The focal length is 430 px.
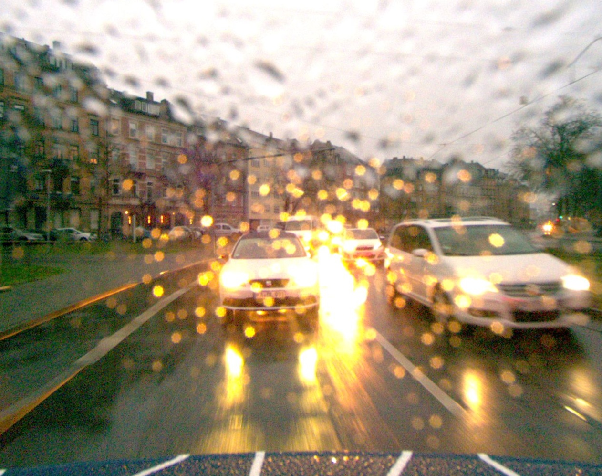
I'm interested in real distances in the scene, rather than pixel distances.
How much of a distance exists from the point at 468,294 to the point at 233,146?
6638cm

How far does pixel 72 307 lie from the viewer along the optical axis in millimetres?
8780

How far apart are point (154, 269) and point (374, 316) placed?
10.9m

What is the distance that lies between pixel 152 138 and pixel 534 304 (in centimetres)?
5781

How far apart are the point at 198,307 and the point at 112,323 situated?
1.89 m

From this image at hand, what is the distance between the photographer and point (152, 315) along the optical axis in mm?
8357

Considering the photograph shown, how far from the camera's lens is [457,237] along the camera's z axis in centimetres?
729

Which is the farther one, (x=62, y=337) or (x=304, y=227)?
(x=304, y=227)

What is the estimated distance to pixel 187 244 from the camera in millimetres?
34912

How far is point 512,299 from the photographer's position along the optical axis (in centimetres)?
572

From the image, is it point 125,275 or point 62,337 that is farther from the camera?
point 125,275

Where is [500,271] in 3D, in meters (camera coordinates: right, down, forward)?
(2.69, 0.47, 6.27)

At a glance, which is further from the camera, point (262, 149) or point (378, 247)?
point (262, 149)

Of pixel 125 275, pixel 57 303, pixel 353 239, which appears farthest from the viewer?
pixel 353 239

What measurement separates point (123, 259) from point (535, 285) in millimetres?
18409

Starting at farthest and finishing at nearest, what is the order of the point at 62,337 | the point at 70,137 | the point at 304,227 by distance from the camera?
the point at 70,137
the point at 304,227
the point at 62,337

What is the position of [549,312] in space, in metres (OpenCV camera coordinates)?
(3.00, 0.91, 5.66)

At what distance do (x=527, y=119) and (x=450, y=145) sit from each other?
42.5 metres

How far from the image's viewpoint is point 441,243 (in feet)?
24.4

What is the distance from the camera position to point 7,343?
626 cm

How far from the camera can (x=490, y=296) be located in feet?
18.9

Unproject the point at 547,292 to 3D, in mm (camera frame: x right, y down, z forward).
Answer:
(3046, 682, 5766)

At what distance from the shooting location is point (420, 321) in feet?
25.3
